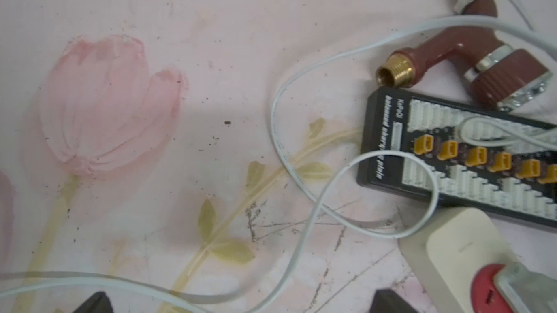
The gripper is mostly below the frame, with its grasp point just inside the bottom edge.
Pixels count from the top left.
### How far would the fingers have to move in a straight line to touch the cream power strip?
14.5 cm

